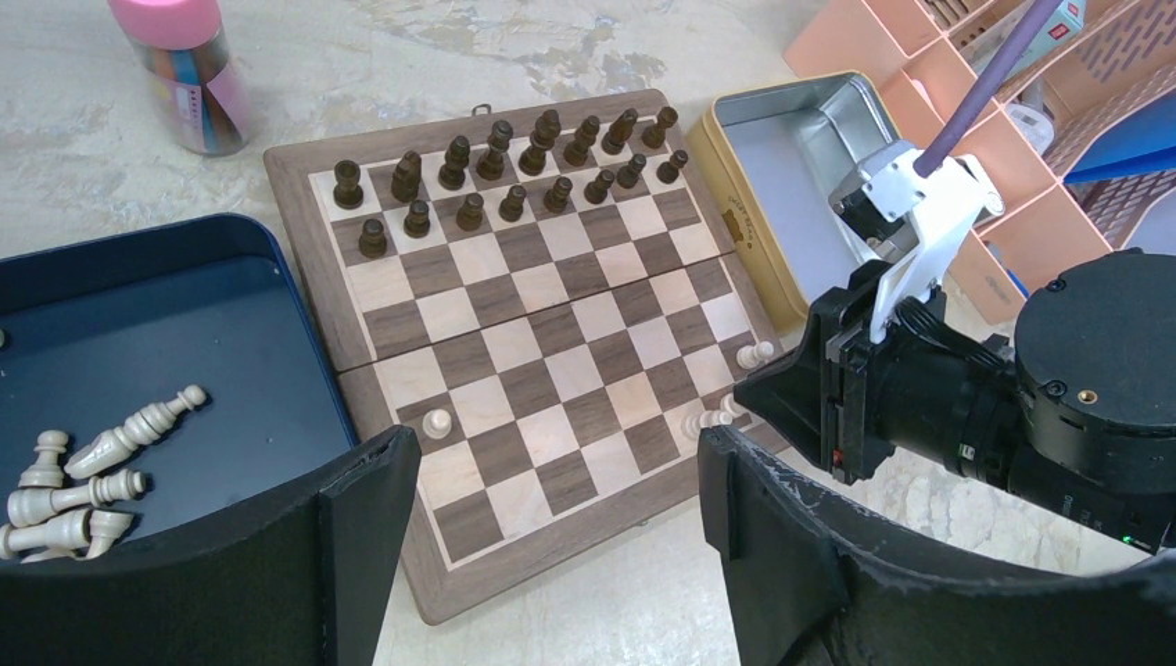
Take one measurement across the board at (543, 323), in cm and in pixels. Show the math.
True size: about 28.4 cm
Opposite edges: (471, 117), (616, 532)
Size in pixels = sqrt((616 - 471)^2 + (532 - 117)^2) = 440 px
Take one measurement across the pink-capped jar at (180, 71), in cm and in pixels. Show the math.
True size: about 4.4 cm
Opposite edges: (150, 86), (228, 50)
Size in pixels = sqrt((228 - 150)^2 + (86 - 50)^2) = 86 px
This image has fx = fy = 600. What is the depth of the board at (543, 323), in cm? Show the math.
Distance from the camera = focal length * true size / size in pixels = 600 * 28.4 / 440 = 38.7 cm
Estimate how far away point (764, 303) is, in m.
0.445
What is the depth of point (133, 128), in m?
0.348
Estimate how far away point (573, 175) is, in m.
0.414
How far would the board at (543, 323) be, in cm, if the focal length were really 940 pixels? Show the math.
Distance from the camera = focal length * true size / size in pixels = 940 * 28.4 / 440 = 60.7 cm
